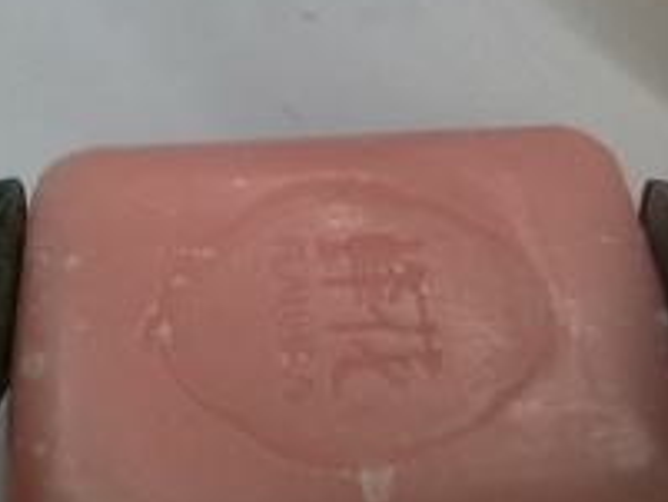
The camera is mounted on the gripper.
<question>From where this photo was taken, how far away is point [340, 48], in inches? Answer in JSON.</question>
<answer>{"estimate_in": 5.3}</answer>
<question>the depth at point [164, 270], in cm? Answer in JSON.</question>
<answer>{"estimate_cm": 7.2}</answer>
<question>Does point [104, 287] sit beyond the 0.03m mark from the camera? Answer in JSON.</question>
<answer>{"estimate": true}</answer>
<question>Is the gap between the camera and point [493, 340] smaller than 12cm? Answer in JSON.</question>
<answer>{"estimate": true}</answer>
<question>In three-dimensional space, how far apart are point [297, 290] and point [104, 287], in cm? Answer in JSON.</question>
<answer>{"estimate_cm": 1.9}</answer>
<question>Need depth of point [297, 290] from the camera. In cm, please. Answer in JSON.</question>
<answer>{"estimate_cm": 7.3}</answer>
